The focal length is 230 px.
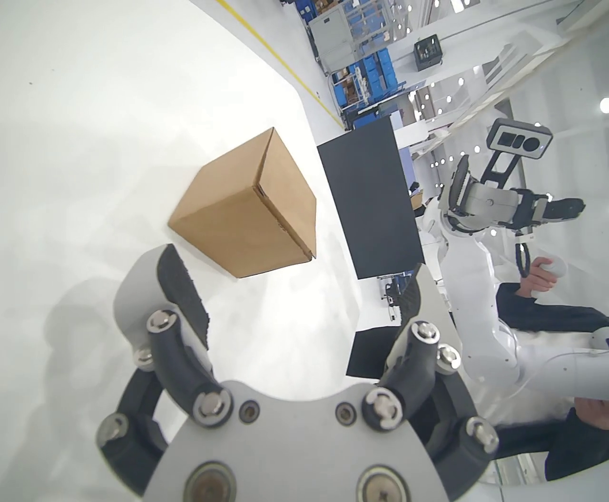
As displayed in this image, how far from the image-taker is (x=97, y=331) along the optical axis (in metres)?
0.119

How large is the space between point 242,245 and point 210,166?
8.2cm

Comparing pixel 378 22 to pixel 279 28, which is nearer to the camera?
pixel 279 28

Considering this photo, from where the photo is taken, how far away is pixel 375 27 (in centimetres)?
440.2

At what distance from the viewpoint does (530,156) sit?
0.886ft

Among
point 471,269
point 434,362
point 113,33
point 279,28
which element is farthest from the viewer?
point 279,28

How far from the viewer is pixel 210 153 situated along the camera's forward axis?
0.237m

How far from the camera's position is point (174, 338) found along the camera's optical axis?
7.6cm

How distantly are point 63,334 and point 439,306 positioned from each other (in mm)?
179

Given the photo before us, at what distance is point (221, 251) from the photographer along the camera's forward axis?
188 mm

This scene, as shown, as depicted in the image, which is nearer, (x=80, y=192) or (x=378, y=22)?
(x=80, y=192)

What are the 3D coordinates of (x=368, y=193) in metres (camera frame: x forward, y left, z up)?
(1.096, -0.344, 0.292)

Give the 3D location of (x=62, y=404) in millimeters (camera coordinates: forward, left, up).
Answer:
(97, 112, -72)

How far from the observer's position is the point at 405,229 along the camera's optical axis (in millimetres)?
1084

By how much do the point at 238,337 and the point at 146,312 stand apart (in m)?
0.135

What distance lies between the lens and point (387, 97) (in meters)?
5.770

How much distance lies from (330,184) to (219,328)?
1.073 m

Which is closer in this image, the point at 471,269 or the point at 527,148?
the point at 527,148

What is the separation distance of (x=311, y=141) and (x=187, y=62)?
374 mm

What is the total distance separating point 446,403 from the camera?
0.234ft

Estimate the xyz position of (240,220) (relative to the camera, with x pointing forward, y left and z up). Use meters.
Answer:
(0.156, 0.039, 0.023)

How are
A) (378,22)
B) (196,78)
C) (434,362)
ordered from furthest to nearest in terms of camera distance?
(378,22), (196,78), (434,362)

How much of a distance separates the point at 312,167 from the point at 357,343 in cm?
66.8
